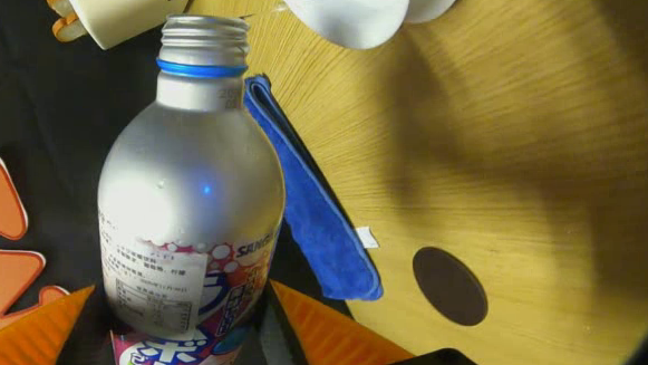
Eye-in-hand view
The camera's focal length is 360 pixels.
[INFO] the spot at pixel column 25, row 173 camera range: 0.40m
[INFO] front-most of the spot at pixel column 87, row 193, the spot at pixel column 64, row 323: the spot at pixel column 64, row 323
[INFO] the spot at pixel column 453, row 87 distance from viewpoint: 0.19m
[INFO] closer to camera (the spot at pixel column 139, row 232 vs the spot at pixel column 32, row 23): the spot at pixel column 139, row 232
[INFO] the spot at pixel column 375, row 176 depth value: 0.32m
